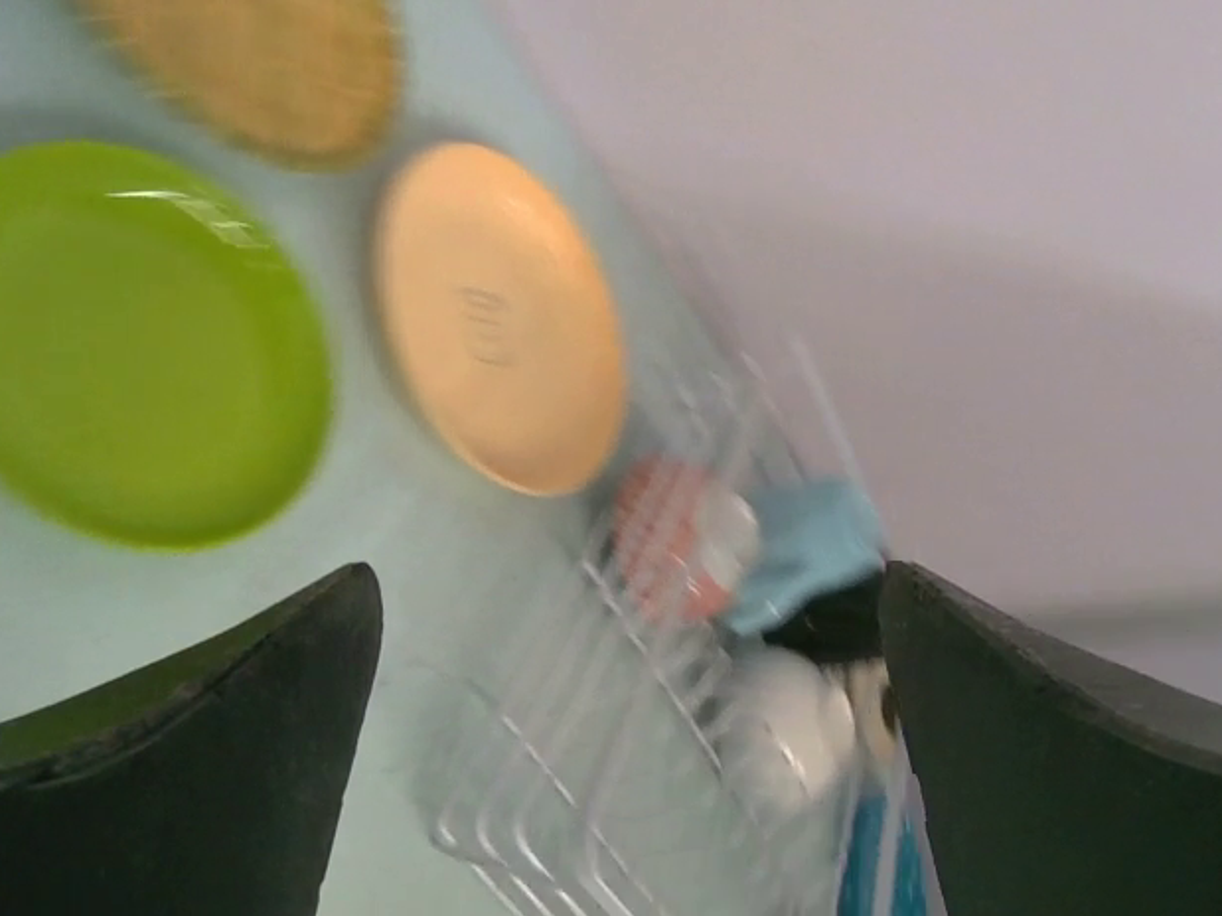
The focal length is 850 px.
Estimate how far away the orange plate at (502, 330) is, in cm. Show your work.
Physical size: about 19.7 cm
Edges: (426, 153), (573, 490)
Size in pixels = sqrt((573 - 426)^2 + (490 - 153)^2) = 368 px
Distance from the camera = focal length * physical size / size in pixels = 850 * 19.7 / 368 = 45.5 cm
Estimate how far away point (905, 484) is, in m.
0.87
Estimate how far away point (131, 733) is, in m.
0.08
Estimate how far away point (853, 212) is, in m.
0.62
